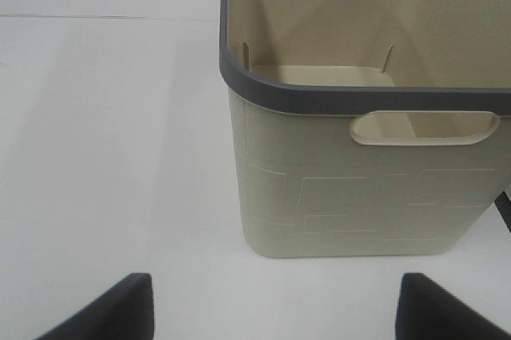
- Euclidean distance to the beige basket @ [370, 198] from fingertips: 20.8 centimeters
